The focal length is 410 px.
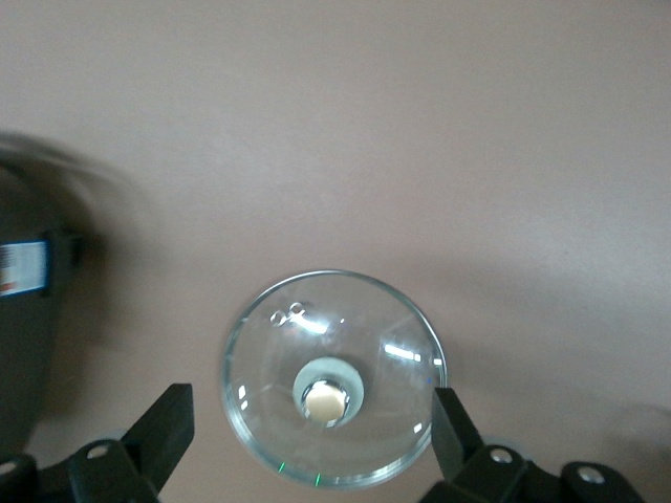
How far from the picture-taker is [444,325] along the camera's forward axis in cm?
42.4

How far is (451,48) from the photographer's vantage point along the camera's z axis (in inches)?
15.80

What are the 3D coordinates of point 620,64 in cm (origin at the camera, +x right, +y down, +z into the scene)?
(27.4, -18.7, 39.3)

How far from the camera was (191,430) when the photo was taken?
149 mm

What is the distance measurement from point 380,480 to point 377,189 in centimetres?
31.5

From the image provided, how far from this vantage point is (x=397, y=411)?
434mm

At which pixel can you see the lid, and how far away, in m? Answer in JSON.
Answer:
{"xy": [398, 355], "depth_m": 0.428}

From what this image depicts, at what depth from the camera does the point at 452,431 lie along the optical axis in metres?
0.12

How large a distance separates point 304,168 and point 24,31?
33.0 centimetres

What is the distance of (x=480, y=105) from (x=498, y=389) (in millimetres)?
293

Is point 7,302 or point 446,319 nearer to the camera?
point 7,302

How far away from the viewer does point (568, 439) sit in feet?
1.40

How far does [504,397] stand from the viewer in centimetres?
42.7

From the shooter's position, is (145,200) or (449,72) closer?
(449,72)

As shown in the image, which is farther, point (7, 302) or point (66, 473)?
point (7, 302)

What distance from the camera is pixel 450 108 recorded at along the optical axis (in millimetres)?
406

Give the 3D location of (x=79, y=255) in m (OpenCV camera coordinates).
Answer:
(-0.282, -0.001, 0.437)

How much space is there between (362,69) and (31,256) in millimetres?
353
